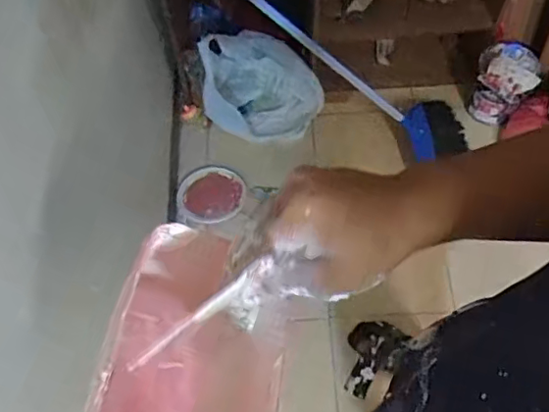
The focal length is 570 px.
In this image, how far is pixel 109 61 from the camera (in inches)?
55.31

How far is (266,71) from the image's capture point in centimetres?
157.6

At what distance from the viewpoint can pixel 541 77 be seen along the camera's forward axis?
1.438 metres

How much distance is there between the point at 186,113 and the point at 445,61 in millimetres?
741

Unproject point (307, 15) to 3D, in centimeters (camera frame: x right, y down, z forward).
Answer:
(8.8, -50.9, 152.6)

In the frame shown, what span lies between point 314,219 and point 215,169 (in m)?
1.206

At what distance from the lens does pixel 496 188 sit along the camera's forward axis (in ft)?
1.245

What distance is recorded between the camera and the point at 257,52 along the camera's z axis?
1.566m

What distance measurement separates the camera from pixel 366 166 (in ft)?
5.438

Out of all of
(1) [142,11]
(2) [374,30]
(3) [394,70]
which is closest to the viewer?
(1) [142,11]

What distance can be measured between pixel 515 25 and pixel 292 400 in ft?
3.557

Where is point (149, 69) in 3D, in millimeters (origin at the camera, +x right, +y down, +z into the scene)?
(-320, -350, 1461)

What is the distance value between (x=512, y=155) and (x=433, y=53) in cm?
129.9

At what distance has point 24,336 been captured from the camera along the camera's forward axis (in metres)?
0.717

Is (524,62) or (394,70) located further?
(394,70)

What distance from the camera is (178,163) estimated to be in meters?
1.638

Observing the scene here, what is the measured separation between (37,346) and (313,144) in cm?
102.5

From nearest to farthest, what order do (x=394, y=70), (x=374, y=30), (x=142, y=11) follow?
1. (x=142, y=11)
2. (x=374, y=30)
3. (x=394, y=70)

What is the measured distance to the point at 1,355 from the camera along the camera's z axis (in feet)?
2.300

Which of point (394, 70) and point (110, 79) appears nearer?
point (110, 79)

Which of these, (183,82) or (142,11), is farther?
(183,82)

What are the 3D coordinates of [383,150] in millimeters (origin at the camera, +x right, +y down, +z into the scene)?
(311, -158, 1625)
